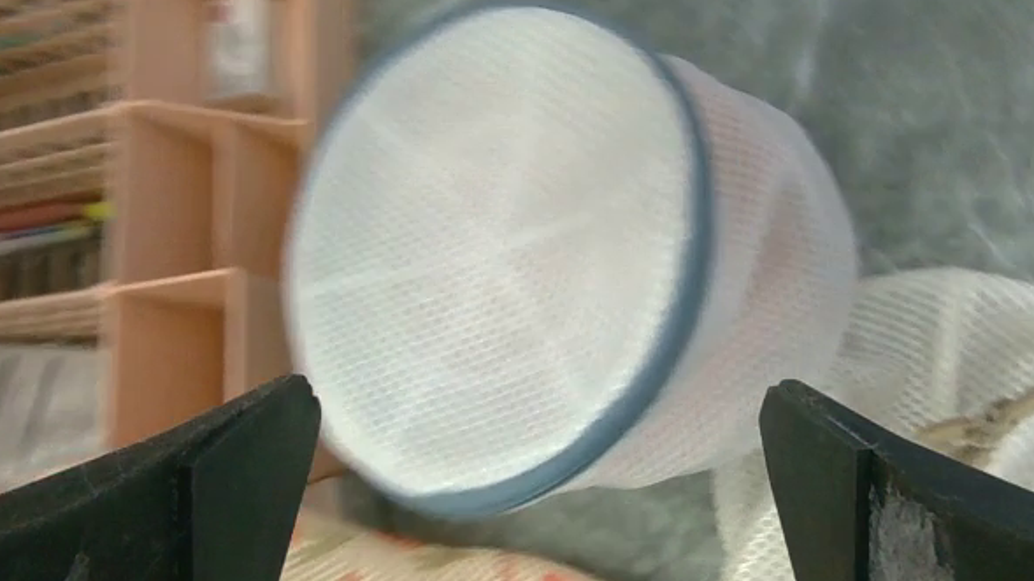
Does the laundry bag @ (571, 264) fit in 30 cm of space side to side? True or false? True
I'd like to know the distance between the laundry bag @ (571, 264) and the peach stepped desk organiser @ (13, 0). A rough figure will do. Approx. 35 cm
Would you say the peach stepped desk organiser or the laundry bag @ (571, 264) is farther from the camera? The peach stepped desk organiser
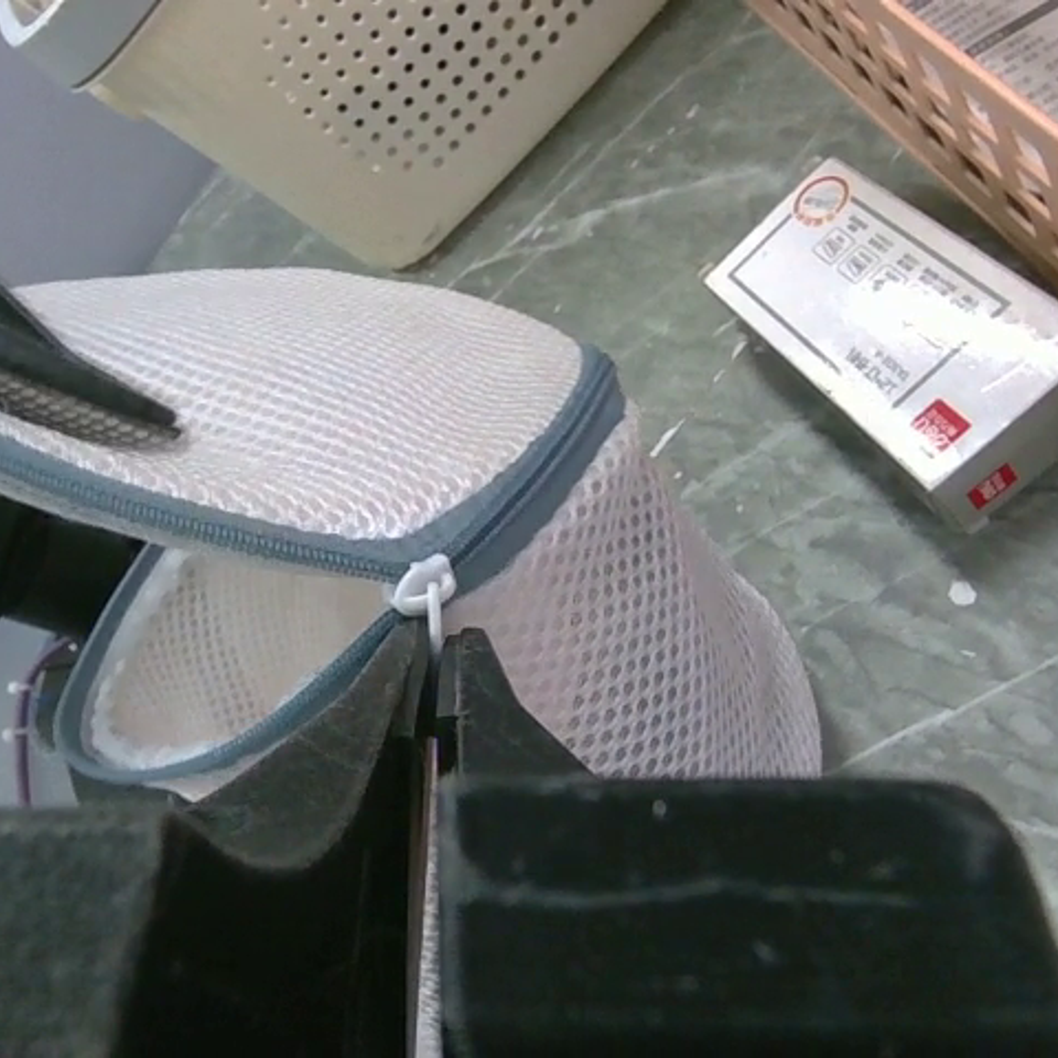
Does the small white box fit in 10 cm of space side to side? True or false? True
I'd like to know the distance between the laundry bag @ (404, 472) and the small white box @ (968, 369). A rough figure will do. Approx. 17 cm
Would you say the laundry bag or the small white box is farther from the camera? The small white box
